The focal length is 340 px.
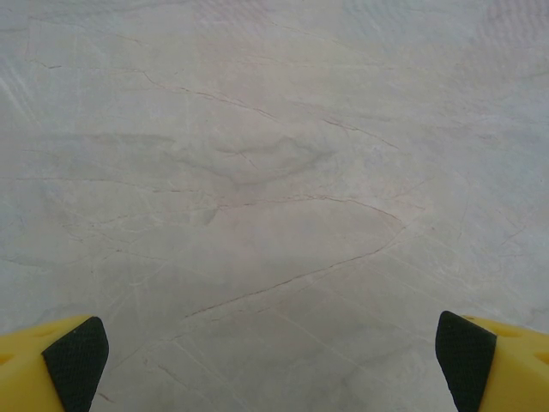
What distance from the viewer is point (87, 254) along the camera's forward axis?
0.525ft

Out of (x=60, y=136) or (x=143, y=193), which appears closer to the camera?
(x=143, y=193)

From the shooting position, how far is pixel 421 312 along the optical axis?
0.496ft

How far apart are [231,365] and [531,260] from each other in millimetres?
157

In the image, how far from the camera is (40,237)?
6.45 inches

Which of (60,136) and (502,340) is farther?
(60,136)

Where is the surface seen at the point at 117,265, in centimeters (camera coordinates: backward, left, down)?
(-15.7, 7.2, 2.7)

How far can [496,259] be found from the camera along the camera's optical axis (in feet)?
0.554

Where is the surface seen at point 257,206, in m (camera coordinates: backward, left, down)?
(-0.181, 0.006, 0.000)

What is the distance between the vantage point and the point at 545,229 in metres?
0.181

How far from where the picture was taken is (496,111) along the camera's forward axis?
0.787 feet

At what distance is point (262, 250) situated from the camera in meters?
0.166

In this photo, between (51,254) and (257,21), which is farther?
(257,21)

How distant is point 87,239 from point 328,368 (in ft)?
0.419

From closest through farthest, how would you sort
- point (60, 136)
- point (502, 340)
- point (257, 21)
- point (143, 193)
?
1. point (502, 340)
2. point (143, 193)
3. point (60, 136)
4. point (257, 21)

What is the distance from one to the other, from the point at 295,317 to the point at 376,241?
0.190ft

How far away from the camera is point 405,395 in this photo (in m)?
0.132

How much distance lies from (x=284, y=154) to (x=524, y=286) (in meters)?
0.141

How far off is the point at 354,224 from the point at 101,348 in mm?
127

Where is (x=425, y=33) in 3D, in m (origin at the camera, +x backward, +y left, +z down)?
(-0.302, -0.141, -0.158)

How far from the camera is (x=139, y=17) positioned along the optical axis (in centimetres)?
29.4

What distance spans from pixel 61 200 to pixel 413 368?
18.8 centimetres

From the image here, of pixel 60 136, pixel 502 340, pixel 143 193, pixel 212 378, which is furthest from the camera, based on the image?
pixel 60 136
